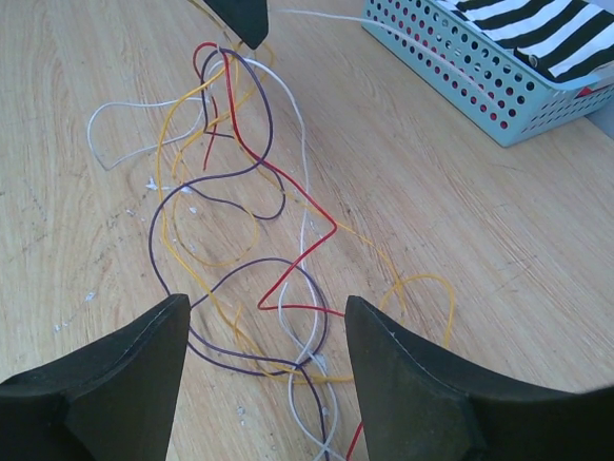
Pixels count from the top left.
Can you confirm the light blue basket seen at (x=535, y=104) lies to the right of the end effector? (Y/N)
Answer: Y
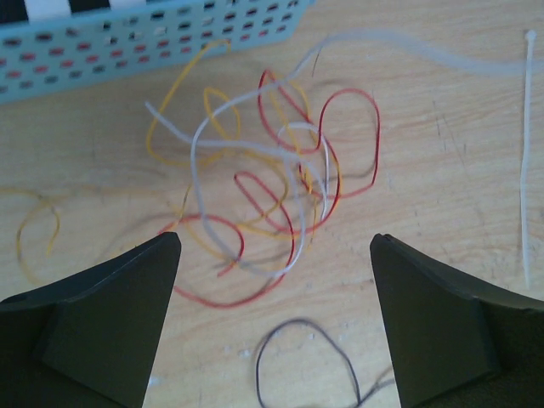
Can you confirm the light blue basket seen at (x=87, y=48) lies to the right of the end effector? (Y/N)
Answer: N
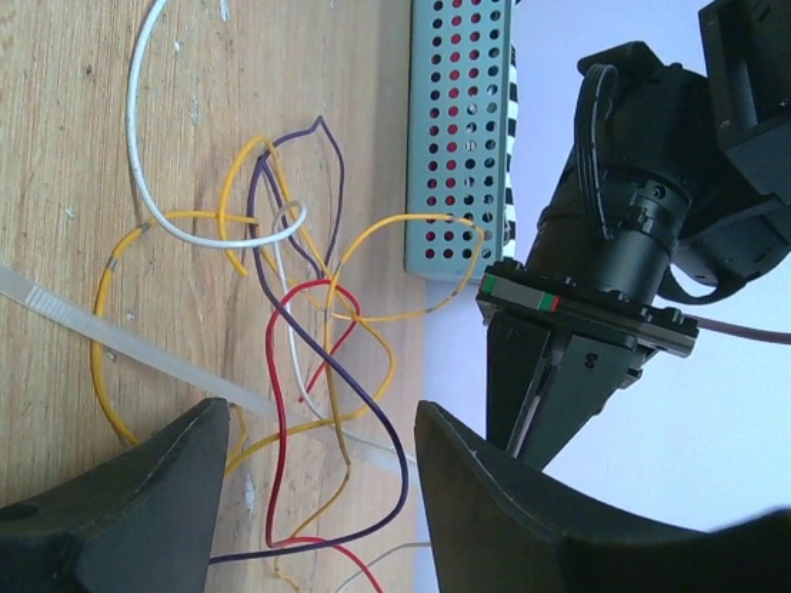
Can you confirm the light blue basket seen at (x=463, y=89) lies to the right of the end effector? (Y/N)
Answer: Y
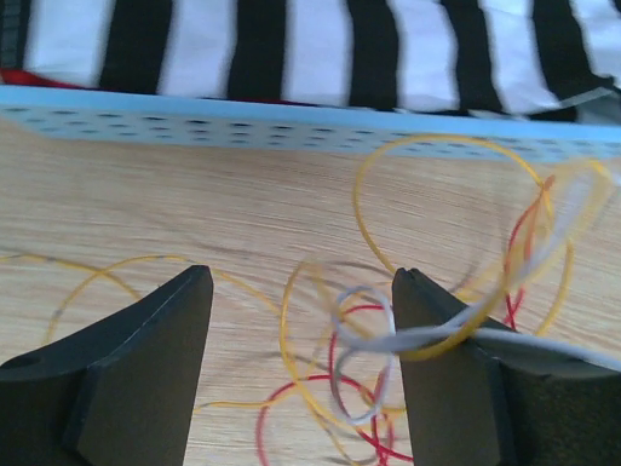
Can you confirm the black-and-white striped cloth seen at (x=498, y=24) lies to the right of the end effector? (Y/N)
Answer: Y
